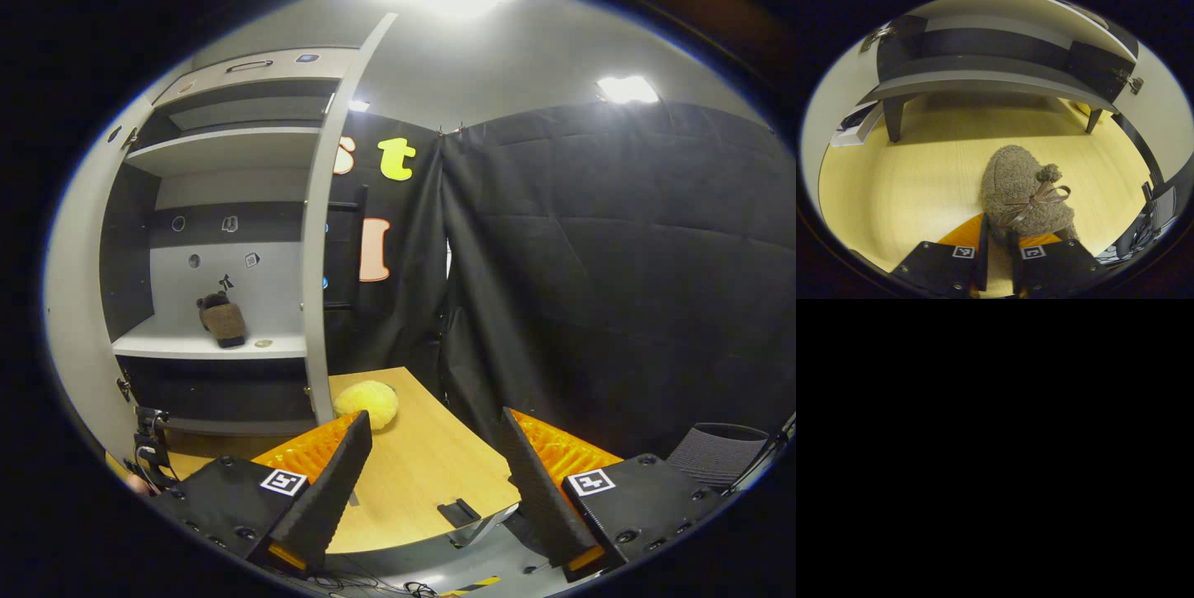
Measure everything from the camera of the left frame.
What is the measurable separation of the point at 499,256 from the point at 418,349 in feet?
2.081

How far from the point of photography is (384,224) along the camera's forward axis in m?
1.150

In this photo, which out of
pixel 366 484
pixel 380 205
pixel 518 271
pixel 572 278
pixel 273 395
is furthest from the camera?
pixel 380 205

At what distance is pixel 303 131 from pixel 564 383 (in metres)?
1.057

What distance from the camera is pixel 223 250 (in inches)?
24.02

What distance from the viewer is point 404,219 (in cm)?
122.2

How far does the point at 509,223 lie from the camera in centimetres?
88.5

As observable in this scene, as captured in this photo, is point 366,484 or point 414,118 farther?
point 414,118

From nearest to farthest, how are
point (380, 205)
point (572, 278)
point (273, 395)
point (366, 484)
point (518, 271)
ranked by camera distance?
point (366, 484), point (273, 395), point (572, 278), point (518, 271), point (380, 205)

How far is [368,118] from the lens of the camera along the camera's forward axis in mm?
996

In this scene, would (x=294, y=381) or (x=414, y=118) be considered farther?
(x=414, y=118)

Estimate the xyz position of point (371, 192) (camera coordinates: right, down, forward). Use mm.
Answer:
(-133, -534, 1084)

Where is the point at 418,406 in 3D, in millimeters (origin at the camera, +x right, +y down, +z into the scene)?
(58, 403, 806)

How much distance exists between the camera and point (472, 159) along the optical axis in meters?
1.046

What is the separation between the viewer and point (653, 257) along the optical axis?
45.6cm

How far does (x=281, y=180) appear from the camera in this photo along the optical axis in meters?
0.625

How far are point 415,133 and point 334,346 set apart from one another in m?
1.273

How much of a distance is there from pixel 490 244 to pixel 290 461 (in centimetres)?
102.9

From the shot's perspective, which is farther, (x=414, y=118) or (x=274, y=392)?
(x=414, y=118)

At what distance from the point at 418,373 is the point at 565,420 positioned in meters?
0.733

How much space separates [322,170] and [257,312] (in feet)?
2.059

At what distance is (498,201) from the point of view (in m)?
0.923

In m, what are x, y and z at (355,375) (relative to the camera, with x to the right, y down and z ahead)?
(-0.182, 0.353, 1.031)
